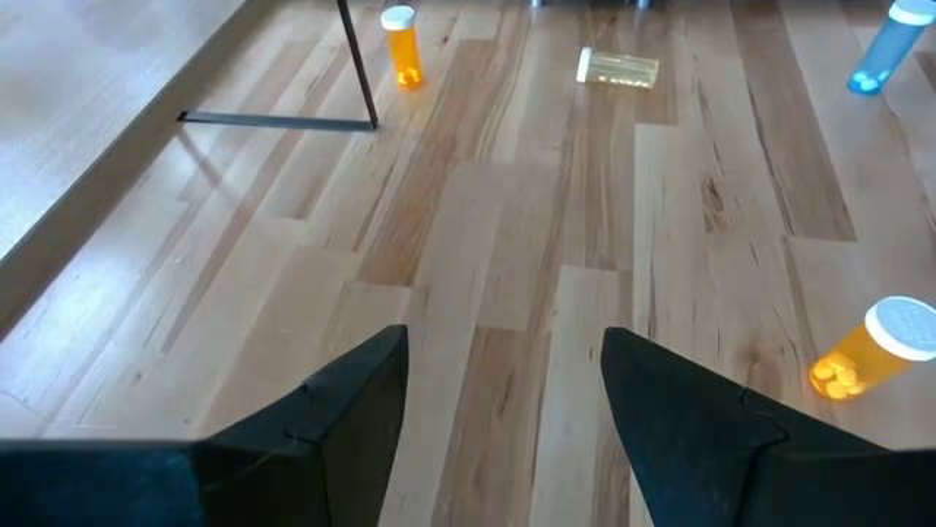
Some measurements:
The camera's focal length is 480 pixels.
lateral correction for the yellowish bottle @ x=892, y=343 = right
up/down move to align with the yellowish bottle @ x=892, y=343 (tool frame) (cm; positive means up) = -4
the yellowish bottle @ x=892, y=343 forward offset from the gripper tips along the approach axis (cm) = 7
